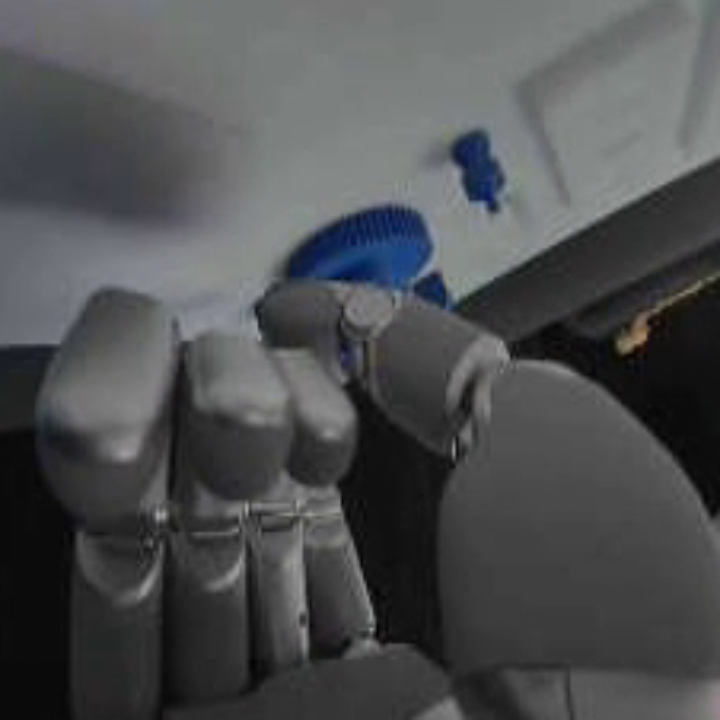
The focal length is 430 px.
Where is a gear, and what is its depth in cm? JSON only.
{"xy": [367, 250], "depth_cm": 14.2}
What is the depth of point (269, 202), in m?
0.12
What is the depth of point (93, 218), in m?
0.09
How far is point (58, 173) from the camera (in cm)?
7.4
